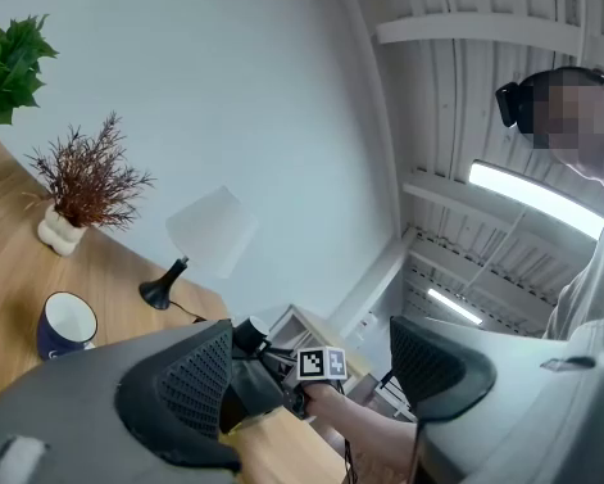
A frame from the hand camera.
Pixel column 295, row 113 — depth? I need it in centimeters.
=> 106.2 cm, roughly.
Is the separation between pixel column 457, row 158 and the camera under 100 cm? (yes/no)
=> No.
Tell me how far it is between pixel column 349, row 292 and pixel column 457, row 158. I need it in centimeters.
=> About 202.2 cm.
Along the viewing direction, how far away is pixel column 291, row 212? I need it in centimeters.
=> Close to 141.5 cm.
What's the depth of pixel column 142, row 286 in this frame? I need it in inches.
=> Depth: 17.5 in.
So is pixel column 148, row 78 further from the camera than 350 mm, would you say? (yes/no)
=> Yes.
